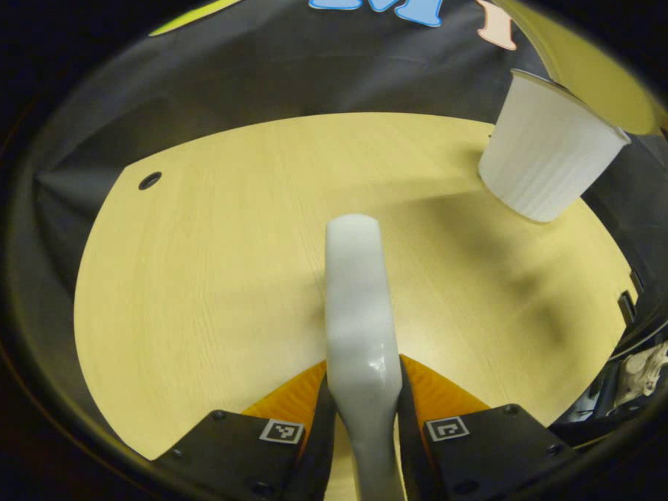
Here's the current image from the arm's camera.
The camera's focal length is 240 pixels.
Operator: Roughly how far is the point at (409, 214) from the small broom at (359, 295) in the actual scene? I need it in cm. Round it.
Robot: Taking depth into account, the point at (409, 214) and the small broom at (359, 295) are 20 centimetres apart.
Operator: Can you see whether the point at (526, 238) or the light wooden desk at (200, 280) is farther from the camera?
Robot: Comparing the light wooden desk at (200, 280) and the point at (526, 238), the more distant object is the point at (526, 238).
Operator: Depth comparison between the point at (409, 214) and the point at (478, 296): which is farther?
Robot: Comparing the point at (478, 296) and the point at (409, 214), the more distant object is the point at (409, 214).
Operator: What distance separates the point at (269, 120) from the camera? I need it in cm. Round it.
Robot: The point at (269, 120) has a depth from the camera of 42 centimetres.
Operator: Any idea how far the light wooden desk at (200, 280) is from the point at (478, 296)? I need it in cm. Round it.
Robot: Straight-line distance, the light wooden desk at (200, 280) to the point at (478, 296): 31 centimetres.
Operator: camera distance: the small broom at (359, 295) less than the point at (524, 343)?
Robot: yep
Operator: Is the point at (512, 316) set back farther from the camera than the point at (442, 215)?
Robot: nope
